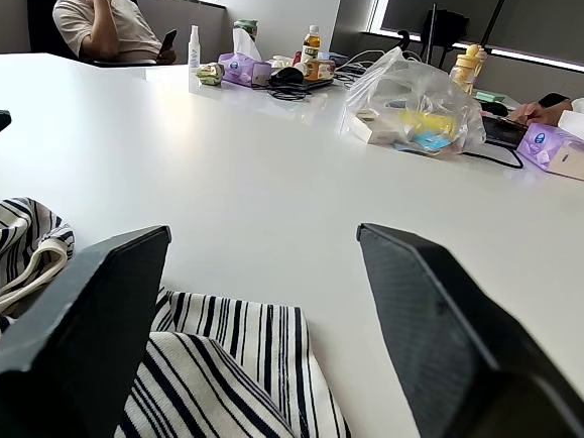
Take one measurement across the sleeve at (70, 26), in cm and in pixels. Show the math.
Physical size ≈ 16.5 cm
Edges: (54, 10), (83, 39)
Size in pixels = √((83 - 54)² + (39 - 10)²) = 41 px
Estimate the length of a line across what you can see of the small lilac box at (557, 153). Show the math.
Physical size ≈ 8.2 cm
Edges: (553, 171), (563, 130)
Size in pixels = √((563 - 553)² + (171 - 130)²) = 42 px
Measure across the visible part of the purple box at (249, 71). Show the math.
Physical size ≈ 14.4 cm
Edges: (218, 63), (269, 77)
Size in pixels = √((269 - 218)² + (77 - 63)²) = 53 px
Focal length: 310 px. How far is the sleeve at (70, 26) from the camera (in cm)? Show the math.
Depth = focal length · physical size / size in pixels = 310 · 16.5 / 41 = 124.8 cm
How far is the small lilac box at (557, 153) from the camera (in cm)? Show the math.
Depth = focal length · physical size / size in pixels = 310 · 8.2 / 42 = 60.5 cm
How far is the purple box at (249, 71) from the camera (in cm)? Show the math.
Depth = focal length · physical size / size in pixels = 310 · 14.4 / 53 = 84.2 cm
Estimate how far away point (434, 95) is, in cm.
58.1
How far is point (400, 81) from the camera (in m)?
0.542
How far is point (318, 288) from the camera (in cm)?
22.0
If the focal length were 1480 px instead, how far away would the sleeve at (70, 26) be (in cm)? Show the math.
Depth = focal length · physical size / size in pixels = 1480 · 16.5 / 41 = 595.6 cm
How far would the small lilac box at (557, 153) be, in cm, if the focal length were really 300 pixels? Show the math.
Depth = focal length · physical size / size in pixels = 300 · 8.2 / 42 = 58.6 cm
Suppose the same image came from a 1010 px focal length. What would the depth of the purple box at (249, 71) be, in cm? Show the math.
Depth = focal length · physical size / size in pixels = 1010 · 14.4 / 53 = 274.4 cm
